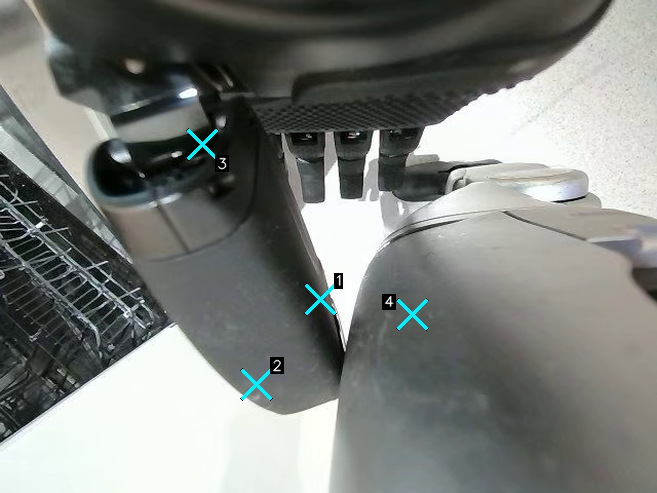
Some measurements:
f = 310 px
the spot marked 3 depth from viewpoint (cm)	5
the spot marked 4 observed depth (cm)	7
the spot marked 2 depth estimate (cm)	7
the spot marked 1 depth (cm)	7
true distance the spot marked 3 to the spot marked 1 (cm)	4
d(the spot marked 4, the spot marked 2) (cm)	4
